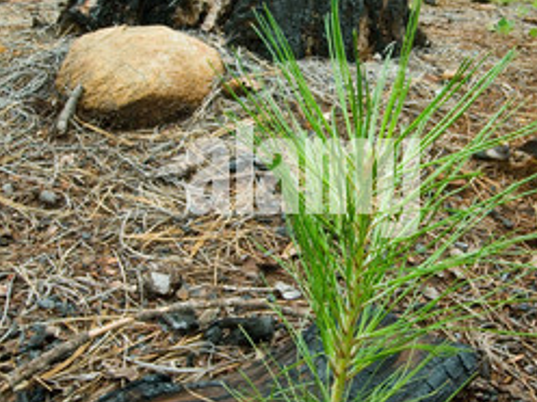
From this vantage point, how far off is the surface at 241,176 in cm? Just the number.
Answer: 101.1
camera to the rock at tree base at pixel 139,74 distance pls
In cm, please. Just the number.
Answer: 109.4
I want to know how far the pine seedling is from the camera. In cm, please. Just the number.
Answer: 54.0
Is the surface at 252,245 set back farther from the camera than the surface at 213,24? Write 1 for yes and 0 for no.
Answer: 0
The rock at tree base at pixel 139,74 is how far from the surface at 174,357 in cm? Just the number.
Answer: 50.7
What depth would a depth sensor at the camera report for the surface at 174,357 in cm? Just the number.
Answer: 74.8
